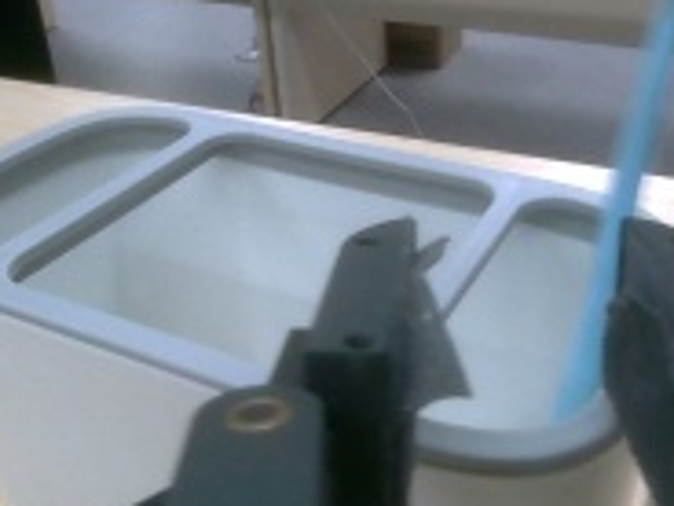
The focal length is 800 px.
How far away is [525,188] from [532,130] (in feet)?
5.741

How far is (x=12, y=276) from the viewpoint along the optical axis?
148 mm

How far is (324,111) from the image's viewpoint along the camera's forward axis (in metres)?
1.859

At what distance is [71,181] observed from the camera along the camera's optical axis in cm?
19.6

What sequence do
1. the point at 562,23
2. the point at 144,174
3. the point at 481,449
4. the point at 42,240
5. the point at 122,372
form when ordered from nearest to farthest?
the point at 481,449
the point at 122,372
the point at 42,240
the point at 144,174
the point at 562,23

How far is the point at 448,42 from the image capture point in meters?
2.140

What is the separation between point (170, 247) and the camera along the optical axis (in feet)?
0.640

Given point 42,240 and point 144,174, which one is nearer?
point 42,240

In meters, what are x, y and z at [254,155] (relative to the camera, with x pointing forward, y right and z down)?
(0.191, -0.019, -0.023)

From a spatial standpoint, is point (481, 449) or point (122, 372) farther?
point (122, 372)

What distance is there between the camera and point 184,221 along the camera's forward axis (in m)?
0.194

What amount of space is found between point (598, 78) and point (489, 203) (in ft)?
6.837

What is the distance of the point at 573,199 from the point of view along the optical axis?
155mm

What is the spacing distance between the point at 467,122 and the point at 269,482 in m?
1.875

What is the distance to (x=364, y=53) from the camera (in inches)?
74.91

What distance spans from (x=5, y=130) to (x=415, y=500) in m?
0.422

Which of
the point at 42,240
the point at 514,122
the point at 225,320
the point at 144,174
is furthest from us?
the point at 514,122

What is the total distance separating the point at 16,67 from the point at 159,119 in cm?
125.6

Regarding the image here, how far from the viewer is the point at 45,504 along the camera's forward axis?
0.182 meters

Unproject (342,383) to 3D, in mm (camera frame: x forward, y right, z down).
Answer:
(74, 1, 12)

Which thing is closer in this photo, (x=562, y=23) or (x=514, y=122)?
(x=562, y=23)

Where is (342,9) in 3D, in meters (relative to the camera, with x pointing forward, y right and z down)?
(1.593, 0.015, -0.488)
